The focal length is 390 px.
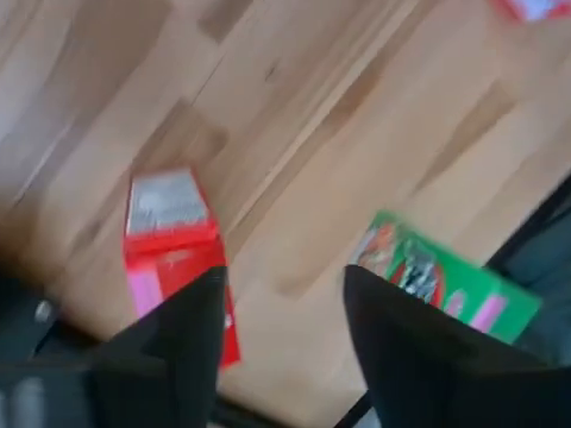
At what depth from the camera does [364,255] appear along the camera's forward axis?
1.046ft

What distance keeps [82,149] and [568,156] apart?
40.8 cm

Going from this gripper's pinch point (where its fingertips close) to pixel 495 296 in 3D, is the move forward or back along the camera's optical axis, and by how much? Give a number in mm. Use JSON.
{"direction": "forward", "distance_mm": 108}

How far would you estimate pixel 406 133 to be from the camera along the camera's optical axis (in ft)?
1.01

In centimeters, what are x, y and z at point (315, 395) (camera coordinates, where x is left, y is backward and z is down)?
(-2.9, -37.6, 17.7)

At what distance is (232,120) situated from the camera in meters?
0.26

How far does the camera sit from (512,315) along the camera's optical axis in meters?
0.23

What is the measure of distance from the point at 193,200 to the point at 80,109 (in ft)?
0.34

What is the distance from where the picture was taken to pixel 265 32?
24.8cm

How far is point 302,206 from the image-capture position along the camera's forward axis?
300 mm

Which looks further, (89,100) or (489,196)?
(489,196)

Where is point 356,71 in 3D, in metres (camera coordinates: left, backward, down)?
(-0.049, -0.277, -0.100)

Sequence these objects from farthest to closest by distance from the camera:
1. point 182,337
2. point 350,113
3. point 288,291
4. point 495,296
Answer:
point 288,291
point 350,113
point 495,296
point 182,337

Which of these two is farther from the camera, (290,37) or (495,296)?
(290,37)

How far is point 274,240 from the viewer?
0.30m

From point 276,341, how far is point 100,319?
0.15 metres

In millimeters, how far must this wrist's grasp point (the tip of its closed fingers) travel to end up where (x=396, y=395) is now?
41

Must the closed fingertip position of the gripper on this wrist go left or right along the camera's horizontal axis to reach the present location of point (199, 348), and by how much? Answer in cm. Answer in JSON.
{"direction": "left", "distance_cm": 1.7}

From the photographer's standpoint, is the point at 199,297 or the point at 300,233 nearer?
the point at 199,297

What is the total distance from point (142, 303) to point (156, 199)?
0.07 meters

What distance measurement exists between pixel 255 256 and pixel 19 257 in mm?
164

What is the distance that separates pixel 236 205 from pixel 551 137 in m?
0.29

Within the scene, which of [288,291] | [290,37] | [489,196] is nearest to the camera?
[290,37]

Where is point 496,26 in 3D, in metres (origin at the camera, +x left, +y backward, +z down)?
(-0.158, -0.301, -0.141)

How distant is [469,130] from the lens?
1.068ft

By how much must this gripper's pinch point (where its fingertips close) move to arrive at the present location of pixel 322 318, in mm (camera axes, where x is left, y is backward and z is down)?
(-31, -235, 72)

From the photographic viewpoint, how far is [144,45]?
227mm
